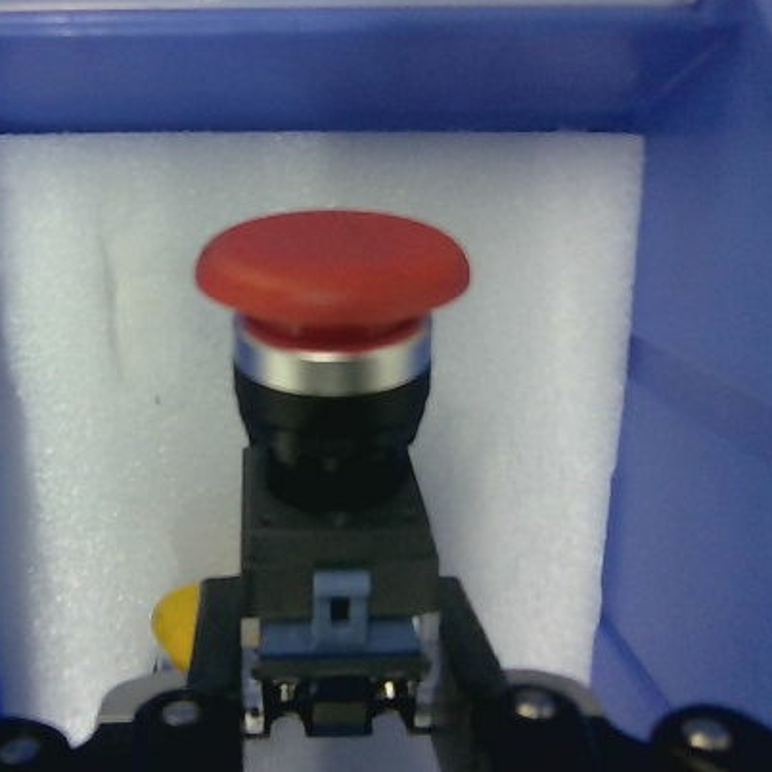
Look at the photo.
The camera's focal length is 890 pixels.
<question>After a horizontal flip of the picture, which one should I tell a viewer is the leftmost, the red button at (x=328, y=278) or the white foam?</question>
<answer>the red button</answer>
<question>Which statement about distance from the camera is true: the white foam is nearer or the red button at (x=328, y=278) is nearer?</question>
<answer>the red button is nearer</answer>
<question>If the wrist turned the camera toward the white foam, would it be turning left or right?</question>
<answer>left</answer>
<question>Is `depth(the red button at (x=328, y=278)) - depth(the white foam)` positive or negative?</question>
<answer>negative</answer>
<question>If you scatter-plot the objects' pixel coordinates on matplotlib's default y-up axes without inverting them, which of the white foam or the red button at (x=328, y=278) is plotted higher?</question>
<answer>the white foam</answer>
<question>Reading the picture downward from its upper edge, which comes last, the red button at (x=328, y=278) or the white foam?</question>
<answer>the white foam</answer>
